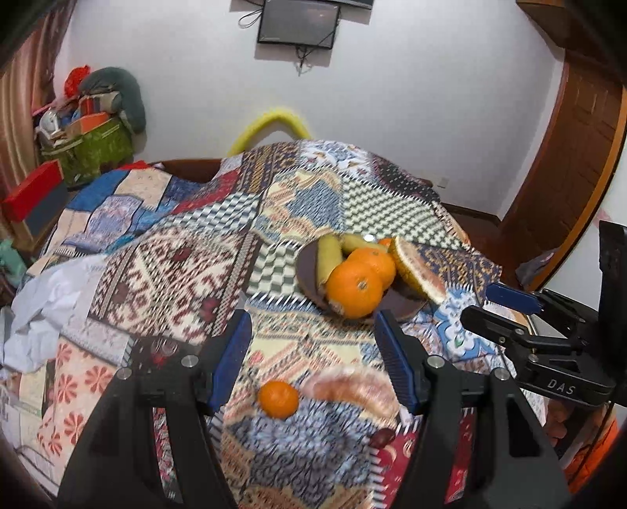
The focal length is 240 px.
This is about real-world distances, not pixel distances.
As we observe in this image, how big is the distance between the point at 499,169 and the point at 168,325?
2299 mm

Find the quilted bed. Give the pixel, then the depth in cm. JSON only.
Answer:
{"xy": [172, 274], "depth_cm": 27.9}

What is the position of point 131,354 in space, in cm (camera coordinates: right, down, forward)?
(-21.3, 11.9, 20.3)

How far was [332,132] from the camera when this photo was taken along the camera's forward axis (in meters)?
1.328

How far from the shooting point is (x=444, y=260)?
401mm

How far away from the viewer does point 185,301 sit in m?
0.239

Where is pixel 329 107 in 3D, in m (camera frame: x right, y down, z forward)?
(0.091, -0.840, 1.210)

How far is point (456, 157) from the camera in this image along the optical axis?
1460 mm

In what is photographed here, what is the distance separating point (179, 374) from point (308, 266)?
27.5 centimetres

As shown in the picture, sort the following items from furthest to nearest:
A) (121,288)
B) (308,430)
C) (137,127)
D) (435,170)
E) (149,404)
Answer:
1. (435,170)
2. (137,127)
3. (121,288)
4. (308,430)
5. (149,404)

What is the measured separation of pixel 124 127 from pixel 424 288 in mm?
1677

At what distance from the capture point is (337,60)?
1004 millimetres

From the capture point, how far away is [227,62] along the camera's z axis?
946mm

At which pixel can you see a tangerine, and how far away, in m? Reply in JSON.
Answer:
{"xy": [278, 399], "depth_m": 0.174}

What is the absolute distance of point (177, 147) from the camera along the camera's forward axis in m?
1.256

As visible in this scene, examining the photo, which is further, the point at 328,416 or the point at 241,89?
the point at 241,89

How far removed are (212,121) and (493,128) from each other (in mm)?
1962

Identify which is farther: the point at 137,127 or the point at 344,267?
the point at 137,127

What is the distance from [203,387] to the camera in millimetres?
63
